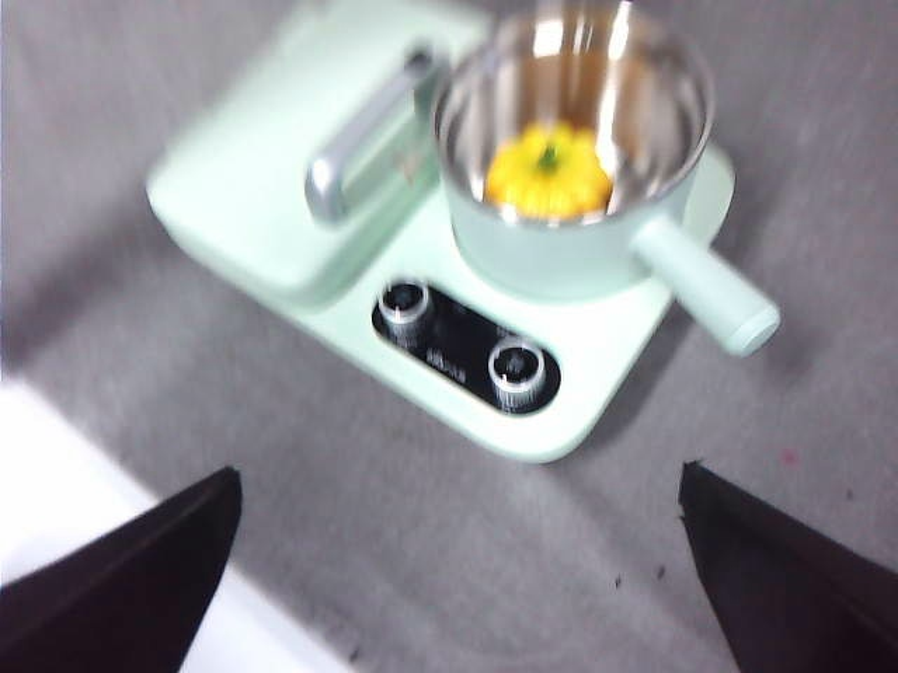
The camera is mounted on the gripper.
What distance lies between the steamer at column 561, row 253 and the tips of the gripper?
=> ~9.5 in
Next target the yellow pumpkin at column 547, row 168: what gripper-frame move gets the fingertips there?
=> right by 2.1 in, up by 1.1 in, forward by 11.4 in
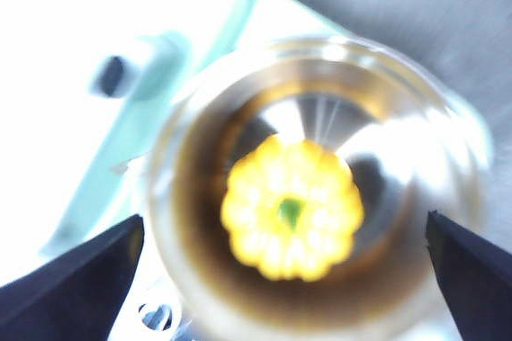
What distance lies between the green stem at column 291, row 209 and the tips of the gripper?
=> ~3.9 in
